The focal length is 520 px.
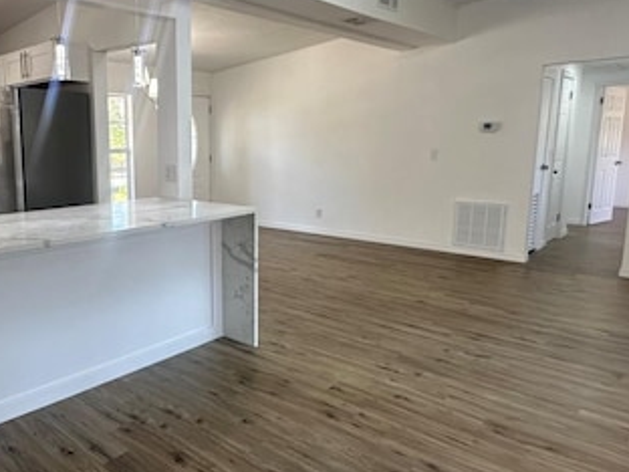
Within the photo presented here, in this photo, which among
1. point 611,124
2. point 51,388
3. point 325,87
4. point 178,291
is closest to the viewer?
point 51,388

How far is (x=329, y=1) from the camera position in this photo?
3.89 metres

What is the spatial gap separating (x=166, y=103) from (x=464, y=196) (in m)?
4.00

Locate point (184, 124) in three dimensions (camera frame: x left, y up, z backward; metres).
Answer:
(0.92, 0.77, -3.43)

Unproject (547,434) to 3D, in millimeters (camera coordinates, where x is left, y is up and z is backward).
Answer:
(-1017, -917, -2724)

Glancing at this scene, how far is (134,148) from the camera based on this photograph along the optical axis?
6721 millimetres

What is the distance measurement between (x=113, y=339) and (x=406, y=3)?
398 cm

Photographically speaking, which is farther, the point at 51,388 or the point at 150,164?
the point at 150,164

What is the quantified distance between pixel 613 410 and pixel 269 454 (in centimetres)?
181

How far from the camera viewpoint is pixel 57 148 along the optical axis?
13.3 feet

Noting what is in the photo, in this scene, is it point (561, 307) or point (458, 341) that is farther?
point (561, 307)

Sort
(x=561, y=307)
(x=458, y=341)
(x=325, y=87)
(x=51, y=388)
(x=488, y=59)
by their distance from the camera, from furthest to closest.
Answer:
1. (x=325, y=87)
2. (x=488, y=59)
3. (x=561, y=307)
4. (x=458, y=341)
5. (x=51, y=388)

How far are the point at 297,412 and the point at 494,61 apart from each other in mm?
4755

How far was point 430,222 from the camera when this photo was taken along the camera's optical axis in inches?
263

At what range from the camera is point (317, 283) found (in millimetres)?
5044

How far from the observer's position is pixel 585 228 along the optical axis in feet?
28.3

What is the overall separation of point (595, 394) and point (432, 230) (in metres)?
3.61

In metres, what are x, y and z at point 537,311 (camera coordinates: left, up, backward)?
(-1.63, -0.58, -4.53)

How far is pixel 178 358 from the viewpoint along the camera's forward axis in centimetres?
317

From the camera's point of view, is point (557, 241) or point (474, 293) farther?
point (557, 241)

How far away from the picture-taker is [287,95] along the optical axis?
25.0 feet

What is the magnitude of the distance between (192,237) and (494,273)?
11.5ft

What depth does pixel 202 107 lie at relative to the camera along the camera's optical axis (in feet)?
27.8
